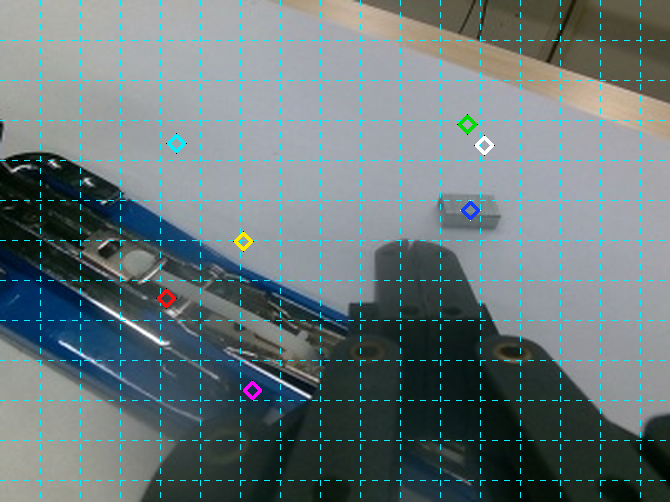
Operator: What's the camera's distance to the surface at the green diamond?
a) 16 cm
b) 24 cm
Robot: b
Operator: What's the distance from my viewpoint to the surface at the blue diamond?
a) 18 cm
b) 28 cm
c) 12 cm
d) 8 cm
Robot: a
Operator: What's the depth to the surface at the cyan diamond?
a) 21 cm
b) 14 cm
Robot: a
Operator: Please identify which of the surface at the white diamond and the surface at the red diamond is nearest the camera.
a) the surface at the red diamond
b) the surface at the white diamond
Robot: a
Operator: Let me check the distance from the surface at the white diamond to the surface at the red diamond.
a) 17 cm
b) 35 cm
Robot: a
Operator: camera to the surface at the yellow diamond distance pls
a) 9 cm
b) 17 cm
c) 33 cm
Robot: b
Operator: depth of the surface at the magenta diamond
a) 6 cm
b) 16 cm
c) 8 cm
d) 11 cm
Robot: d
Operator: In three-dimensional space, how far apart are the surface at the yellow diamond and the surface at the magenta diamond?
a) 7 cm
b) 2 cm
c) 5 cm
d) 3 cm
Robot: a
